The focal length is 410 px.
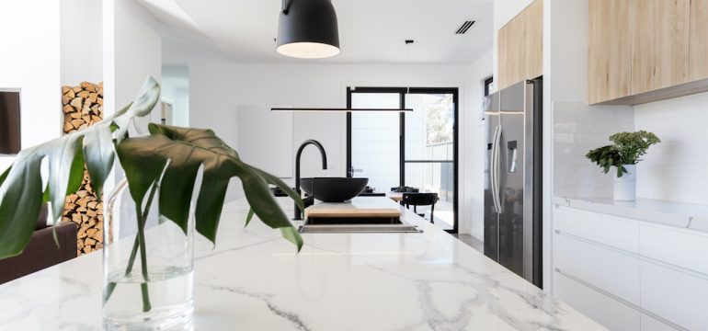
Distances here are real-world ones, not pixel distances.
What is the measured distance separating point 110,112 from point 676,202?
4.56 meters

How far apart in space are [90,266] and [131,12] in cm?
396

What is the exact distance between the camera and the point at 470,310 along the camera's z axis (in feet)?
2.29

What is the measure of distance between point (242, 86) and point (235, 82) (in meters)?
0.12

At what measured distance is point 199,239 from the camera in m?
1.31

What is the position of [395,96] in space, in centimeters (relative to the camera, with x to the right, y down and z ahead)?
(66, -110, 657)

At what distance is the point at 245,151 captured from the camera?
257 inches

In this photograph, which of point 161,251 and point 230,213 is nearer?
point 161,251

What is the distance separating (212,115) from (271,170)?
1.25 meters

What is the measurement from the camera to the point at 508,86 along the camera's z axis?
138 inches

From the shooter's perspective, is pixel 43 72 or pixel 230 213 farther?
pixel 43 72

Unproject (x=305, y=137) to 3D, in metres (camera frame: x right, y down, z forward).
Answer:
(-0.75, -0.44, 6.45)

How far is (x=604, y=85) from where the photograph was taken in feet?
8.97

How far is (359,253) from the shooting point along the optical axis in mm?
1154

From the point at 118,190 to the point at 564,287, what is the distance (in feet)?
9.26

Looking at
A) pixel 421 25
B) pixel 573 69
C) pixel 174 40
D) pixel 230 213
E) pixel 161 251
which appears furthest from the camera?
pixel 174 40

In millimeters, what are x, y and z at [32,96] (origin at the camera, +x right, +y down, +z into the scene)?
(-3016, -652, 3889)

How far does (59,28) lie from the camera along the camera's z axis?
3.87 meters

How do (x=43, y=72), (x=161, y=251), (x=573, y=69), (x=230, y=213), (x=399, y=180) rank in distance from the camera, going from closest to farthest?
(x=161, y=251) → (x=230, y=213) → (x=573, y=69) → (x=43, y=72) → (x=399, y=180)

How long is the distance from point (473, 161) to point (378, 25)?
9.03ft

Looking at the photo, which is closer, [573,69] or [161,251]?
[161,251]

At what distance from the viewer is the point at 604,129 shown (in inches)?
116

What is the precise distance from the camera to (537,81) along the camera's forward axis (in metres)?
3.07
